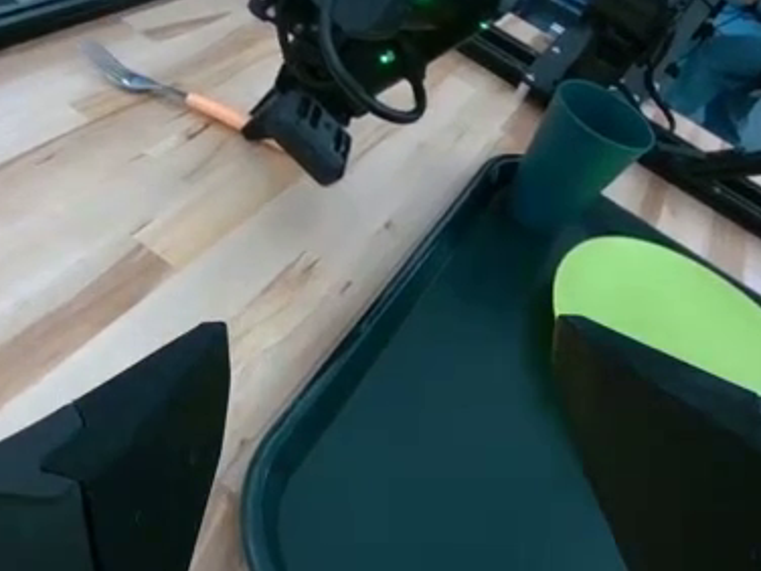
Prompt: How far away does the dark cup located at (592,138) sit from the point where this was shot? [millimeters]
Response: about 469 millimeters

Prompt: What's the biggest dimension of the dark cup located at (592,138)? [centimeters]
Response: about 12.3 centimeters

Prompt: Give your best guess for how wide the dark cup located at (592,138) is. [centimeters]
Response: about 6.5 centimeters

